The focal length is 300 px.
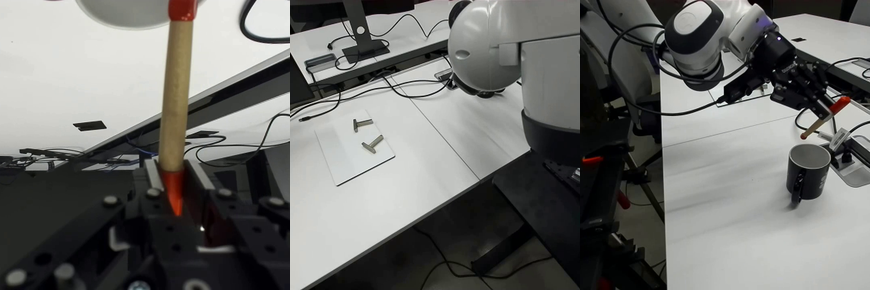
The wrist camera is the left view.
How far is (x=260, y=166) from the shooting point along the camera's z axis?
225.5 cm

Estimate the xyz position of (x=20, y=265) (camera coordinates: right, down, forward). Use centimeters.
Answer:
(-3.7, 3.6, 8.4)

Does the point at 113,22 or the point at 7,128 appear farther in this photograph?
the point at 7,128

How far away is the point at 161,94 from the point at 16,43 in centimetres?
31.3

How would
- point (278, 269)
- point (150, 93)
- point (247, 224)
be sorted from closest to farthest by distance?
point (278, 269)
point (247, 224)
point (150, 93)

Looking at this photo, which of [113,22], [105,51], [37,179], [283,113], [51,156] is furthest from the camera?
[37,179]

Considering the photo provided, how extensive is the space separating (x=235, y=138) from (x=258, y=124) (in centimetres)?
20.6

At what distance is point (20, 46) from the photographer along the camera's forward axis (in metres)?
0.376

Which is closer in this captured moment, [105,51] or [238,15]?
[238,15]

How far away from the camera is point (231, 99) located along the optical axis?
0.766 m

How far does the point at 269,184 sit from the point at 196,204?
2.276m

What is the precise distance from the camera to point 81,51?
0.406 m

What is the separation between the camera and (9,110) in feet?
1.971

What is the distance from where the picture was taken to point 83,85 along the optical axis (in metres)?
0.519

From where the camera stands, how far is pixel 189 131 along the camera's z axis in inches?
36.99

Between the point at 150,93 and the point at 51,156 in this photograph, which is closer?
the point at 150,93

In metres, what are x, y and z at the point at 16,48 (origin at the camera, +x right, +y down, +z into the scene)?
(-0.171, -0.128, 0.379)

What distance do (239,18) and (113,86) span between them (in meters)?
0.241

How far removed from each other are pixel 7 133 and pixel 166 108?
2.383ft

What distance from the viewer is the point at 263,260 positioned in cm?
8.5

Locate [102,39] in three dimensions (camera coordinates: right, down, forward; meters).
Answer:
(-0.056, -0.138, 0.386)

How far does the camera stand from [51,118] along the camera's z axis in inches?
26.75

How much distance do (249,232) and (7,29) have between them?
0.352 m
